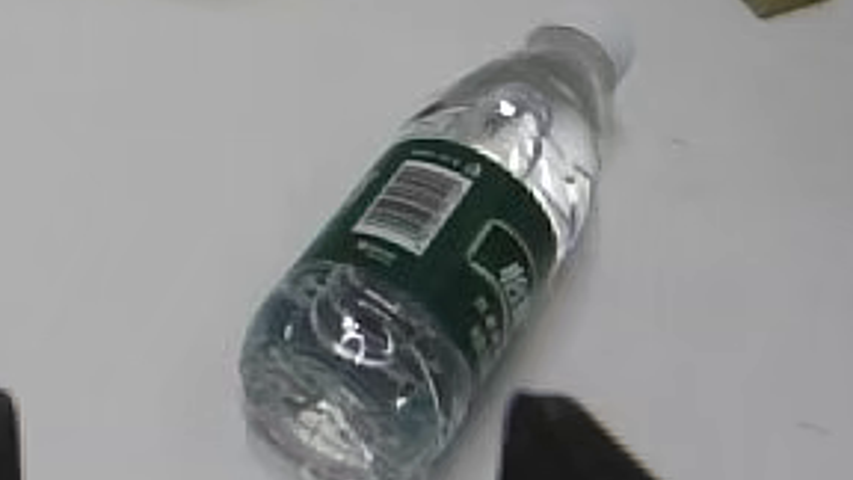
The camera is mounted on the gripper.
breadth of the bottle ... 5.5 cm.
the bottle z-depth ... 35.6 cm.
